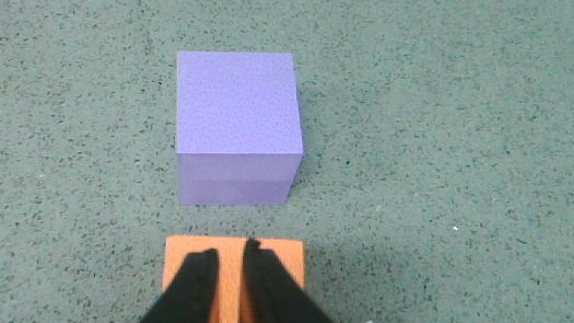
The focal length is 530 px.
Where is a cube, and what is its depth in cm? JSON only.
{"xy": [239, 146], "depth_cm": 25.2}
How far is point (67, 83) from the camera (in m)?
0.34
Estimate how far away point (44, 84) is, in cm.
33.6
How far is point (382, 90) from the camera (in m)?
0.35
